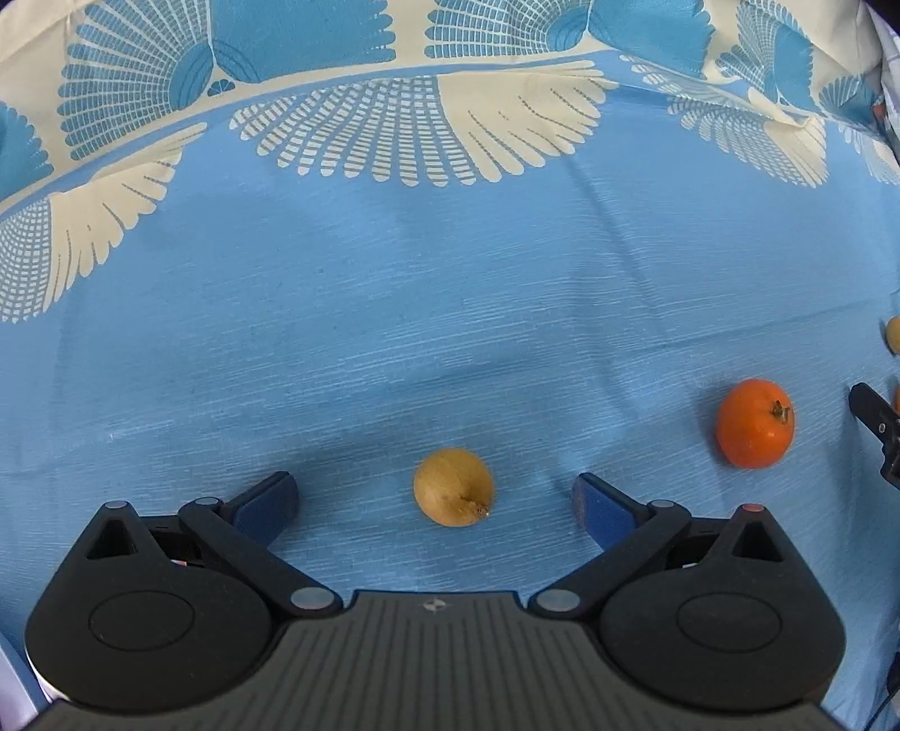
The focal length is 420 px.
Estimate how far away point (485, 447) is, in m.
0.15
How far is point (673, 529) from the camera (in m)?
0.08
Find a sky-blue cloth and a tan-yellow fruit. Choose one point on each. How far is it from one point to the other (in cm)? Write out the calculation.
Sky-blue cloth: pixel (393, 314), depth ≈ 16.8 cm
Tan-yellow fruit: pixel (453, 486), depth ≈ 12.7 cm
Difference across the image ≈ 6.3 cm
Depth difference = 16.8 − 12.7 = 4.1 cm
Distance = √(difference across the image² + depth difference²) = √(6.3² + 4.1²) = 7.5 cm
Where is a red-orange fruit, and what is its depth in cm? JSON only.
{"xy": [754, 422], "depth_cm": 12.8}
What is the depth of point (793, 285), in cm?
17.8
